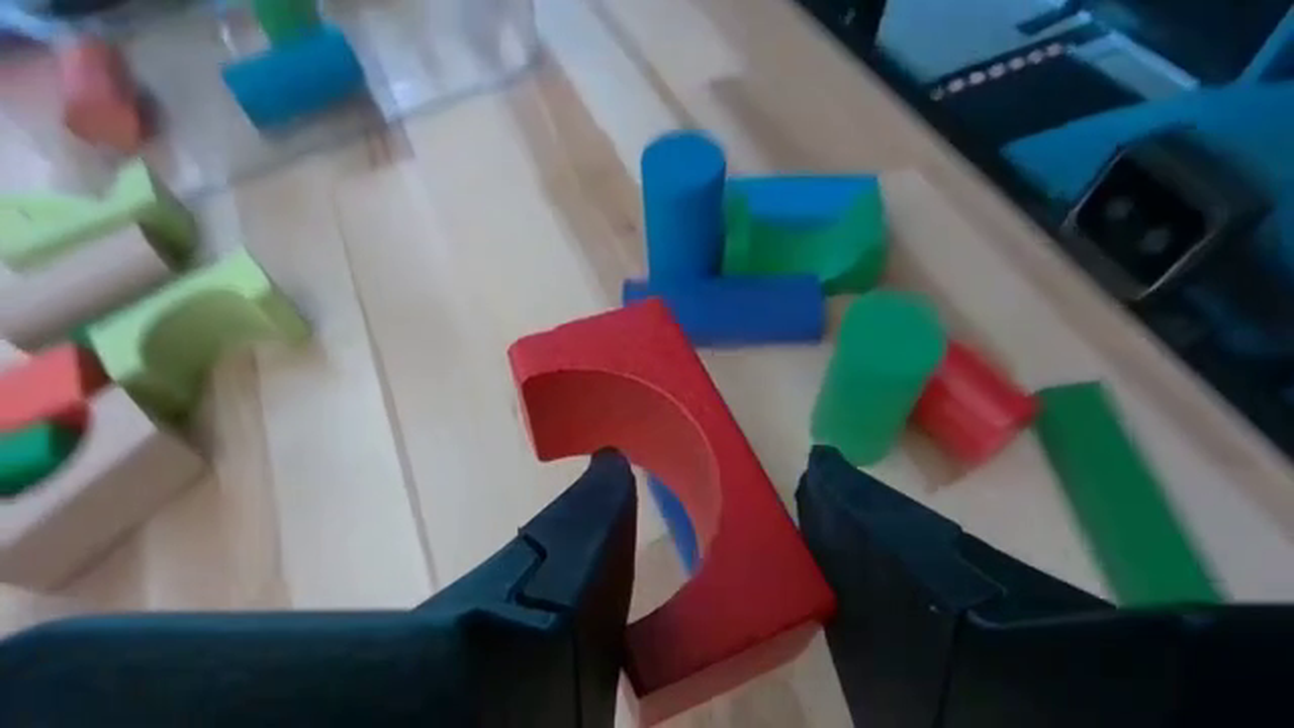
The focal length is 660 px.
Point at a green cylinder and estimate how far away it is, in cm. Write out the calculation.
Location: (892, 342)
Edge pixels: (833, 353), (918, 396)
Size in the image = √((918 - 833)² + (396 - 353)²) = 95 px
True size ≈ 2.6 cm
Depth = focal length · true size / size in the image = 660 · 2.6 / 95 = 18.1 cm
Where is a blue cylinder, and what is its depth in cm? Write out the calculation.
Location: (684, 168)
Edge pixels: (683, 132), (683, 278)
Size in the image = 278 - 132 = 146 px
True size ≈ 5.3 cm
Depth = focal length · true size / size in the image = 660 · 5.3 / 146 = 24.0 cm
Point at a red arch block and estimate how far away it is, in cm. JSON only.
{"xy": [617, 391], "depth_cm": 11.0}
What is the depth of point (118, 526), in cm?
21.9
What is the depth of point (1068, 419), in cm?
21.4
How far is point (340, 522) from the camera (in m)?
0.22
